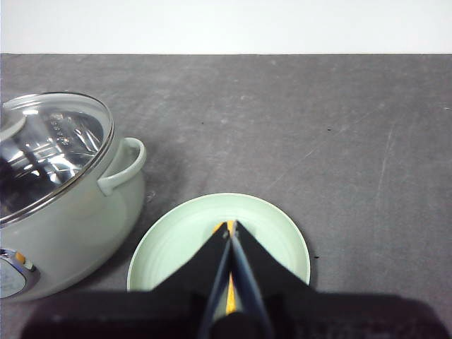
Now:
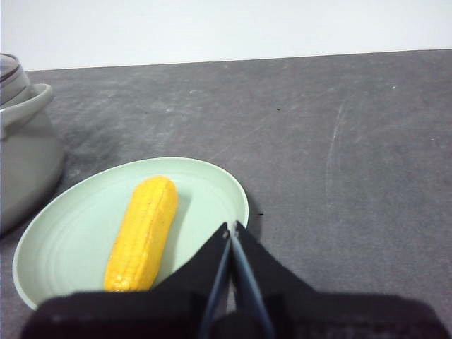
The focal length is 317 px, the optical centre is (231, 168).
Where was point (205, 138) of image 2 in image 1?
[260, 161]
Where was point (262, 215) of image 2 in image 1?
[318, 258]
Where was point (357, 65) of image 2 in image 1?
[409, 72]
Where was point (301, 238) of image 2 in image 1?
[352, 286]
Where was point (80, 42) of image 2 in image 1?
[130, 30]
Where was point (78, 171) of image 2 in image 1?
[153, 193]
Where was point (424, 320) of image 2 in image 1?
on the gripper
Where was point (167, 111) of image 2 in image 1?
[222, 122]
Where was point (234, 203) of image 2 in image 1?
[295, 248]
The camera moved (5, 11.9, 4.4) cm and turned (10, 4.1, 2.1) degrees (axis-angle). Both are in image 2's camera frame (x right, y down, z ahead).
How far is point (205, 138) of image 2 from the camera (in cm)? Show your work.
Match in image 1: (260, 161)
Lens distortion: small
Without the rotation = (260, 161) rotated by (-10, -4.1, -2.1) degrees = (238, 216)
Disparity in y = 216 − 138 = 78 px
Pixels from centre = 216 − 168 = 48 px
Depth = (focal length × move down − pixels from centre × move ahead) ÷ disparity = (317 × 11.9 − 48 × 4.4) ÷ 78 = (3772.3 − 211.2) ÷ 78 = 3561.1 ÷ 78 = 45.7 cm
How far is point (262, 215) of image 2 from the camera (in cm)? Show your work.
Match in image 1: (318, 258)
Lens distortion: small
Without the rotation = (318, 258) rotated by (-10, -4.1, -2.1) degrees = (303, 316)
Disparity in y = 316 − 215 = 101 px
Pixels from centre = 316 − 168 = 148 px
Depth = (focal length × move down − pixels from centre × move ahead) ÷ disparity = (317 × 11.9 − 148 × 4.4) ÷ 101 = (3772.3 − 651.2) ÷ 101 = 3121.1 ÷ 101 = 30.9 cm
